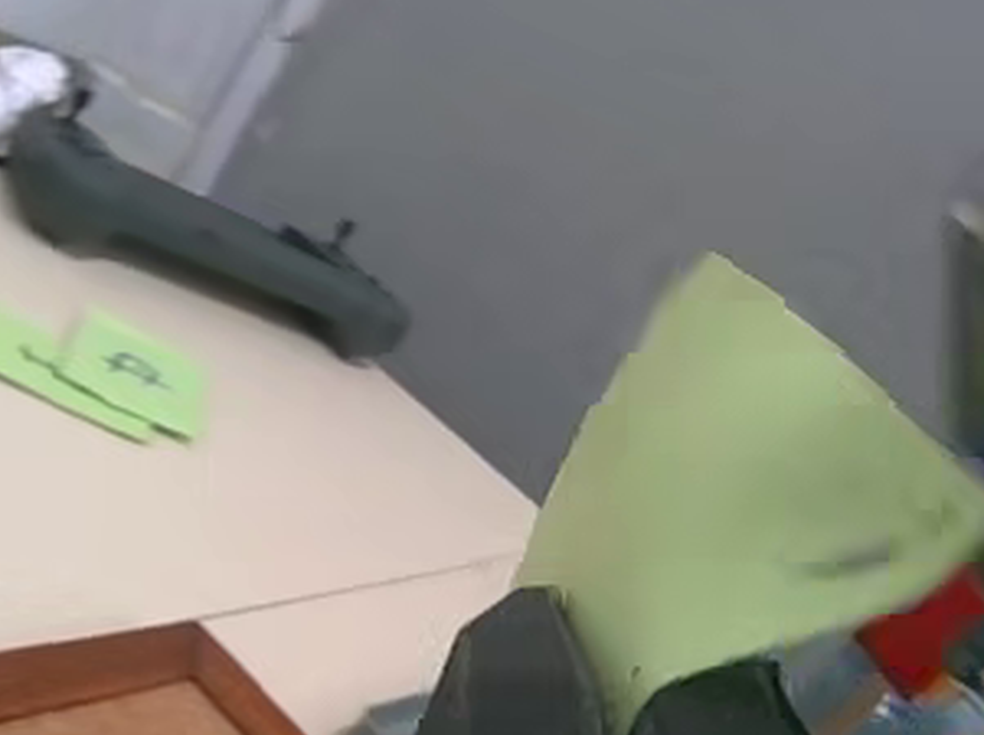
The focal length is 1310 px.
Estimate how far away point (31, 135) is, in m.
0.59
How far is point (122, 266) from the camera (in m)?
0.62
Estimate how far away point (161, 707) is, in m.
0.31
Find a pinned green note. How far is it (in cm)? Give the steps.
Position in the image: (119, 364)
Opposite edges: (67, 337), (200, 407)
Size in the image = sqrt((200 - 67)^2 + (407 - 337)^2) = 150 px
Actual size: about 5.7 cm
Depth = focal length * actual size / size in the image = 1310 * 5.7 / 150 = 49.8 cm
